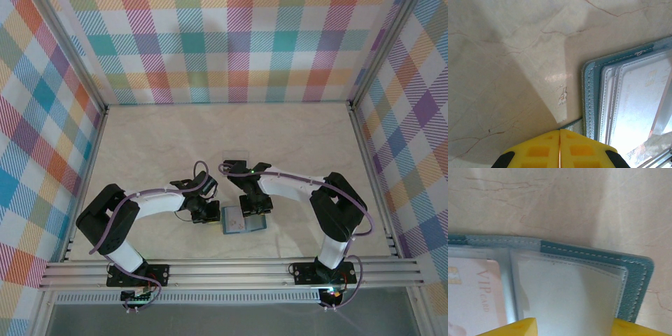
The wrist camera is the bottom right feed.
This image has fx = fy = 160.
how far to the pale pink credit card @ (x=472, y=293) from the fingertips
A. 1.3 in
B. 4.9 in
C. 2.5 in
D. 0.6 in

C. 2.5 in

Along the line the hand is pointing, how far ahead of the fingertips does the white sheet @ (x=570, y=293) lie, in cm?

1.5 cm

